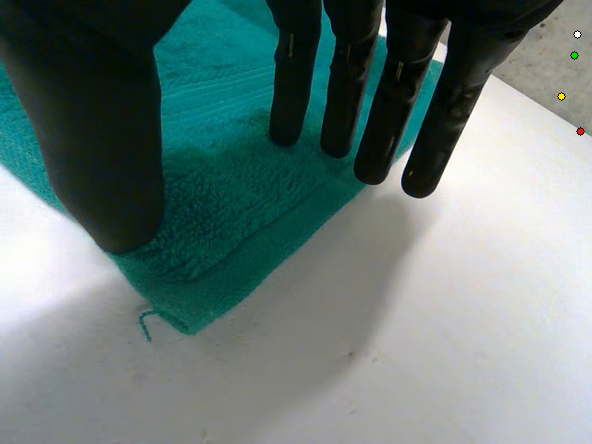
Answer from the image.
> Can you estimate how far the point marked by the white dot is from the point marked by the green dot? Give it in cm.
2.4cm
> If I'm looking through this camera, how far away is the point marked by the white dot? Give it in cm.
45.8cm
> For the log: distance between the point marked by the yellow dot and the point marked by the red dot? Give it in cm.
5.4cm
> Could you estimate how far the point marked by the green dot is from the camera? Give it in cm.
46.6cm
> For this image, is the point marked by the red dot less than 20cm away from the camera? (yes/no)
No
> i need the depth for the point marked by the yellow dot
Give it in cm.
49.0cm
